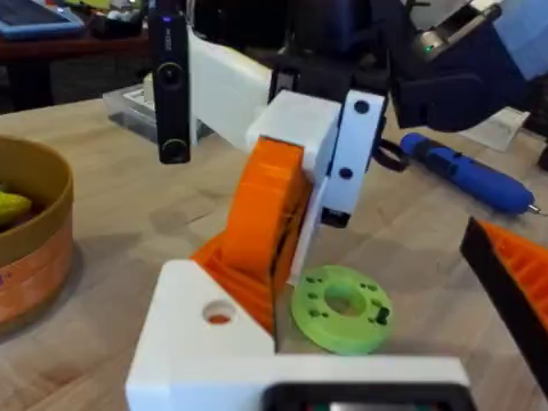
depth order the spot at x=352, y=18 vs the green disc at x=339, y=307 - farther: green disc at x=339, y=307
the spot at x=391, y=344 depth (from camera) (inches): 14
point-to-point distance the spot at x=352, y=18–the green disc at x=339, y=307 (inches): 9
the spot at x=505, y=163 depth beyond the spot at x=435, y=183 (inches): 4
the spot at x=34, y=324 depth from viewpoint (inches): 12
